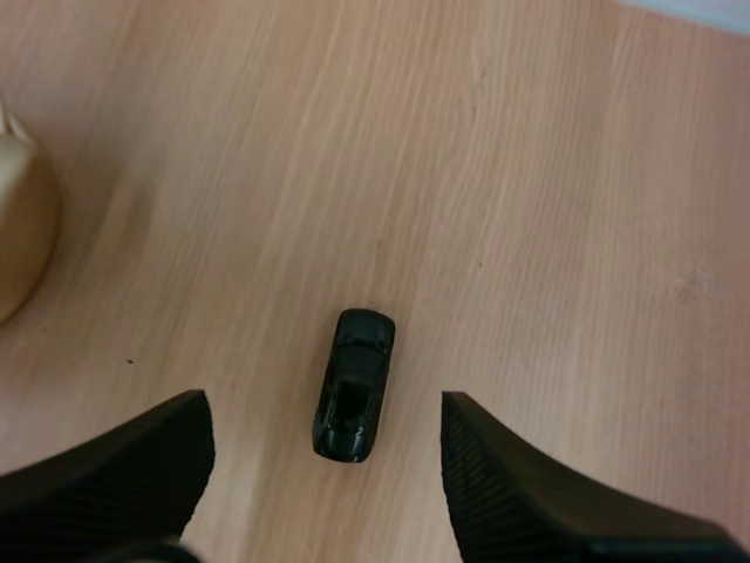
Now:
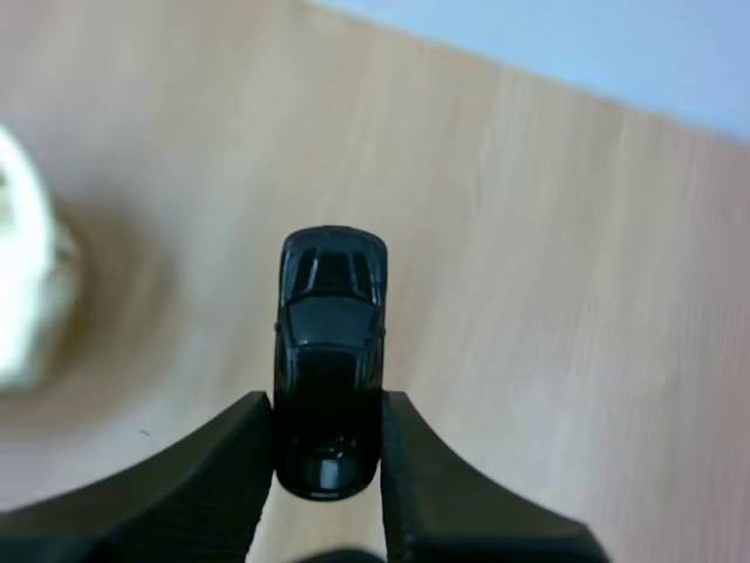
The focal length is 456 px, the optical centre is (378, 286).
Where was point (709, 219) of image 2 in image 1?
[717, 112]
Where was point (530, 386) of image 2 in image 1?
[540, 292]
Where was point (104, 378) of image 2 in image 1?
[80, 308]
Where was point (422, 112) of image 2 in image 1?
[406, 17]
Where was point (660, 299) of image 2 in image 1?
[671, 196]
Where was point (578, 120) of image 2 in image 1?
[571, 18]
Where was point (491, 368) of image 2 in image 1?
[498, 276]
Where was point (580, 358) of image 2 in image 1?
[591, 260]
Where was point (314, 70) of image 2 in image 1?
out of view
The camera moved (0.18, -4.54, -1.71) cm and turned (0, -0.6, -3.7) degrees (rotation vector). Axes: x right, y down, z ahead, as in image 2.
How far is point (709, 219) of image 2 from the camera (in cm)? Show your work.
Match in image 1: (717, 112)
Lens distortion: small
Corrected for the turn = (717, 112) rotated by (0, 0.6, 3.7) degrees = (735, 133)
Shift in y = 133 − 219 = -86 px
Pixels from centre = 133 − 286 = -153 px
Depth = (focal length × move down − pixels from centre × move ahead) / shift = (456 × (-4.54) − (-153) × (-1.71)) / (-86) = (-2070.24 − 261.63) / (-86) = -2331.87 / (-86) = 27.1 cm
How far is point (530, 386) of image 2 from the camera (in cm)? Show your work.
Match in image 1: (540, 292)
Lens distortion: small
Corrected for the turn = (540, 292) rotated by (0, 0.6, 3.7) degrees = (545, 303)
Shift in y = 303 − 386 = -83 px
Pixels from centre = 303 − 286 = 17 px
Depth = (focal length × move down − pixels from centre × move ahead) / shift = (456 × (-4.54) − 17 × (-1.71)) / (-83) = (-2070.24 − (-29.07)) / (-83) = -2041.17 / (-83) = 24.6 cm
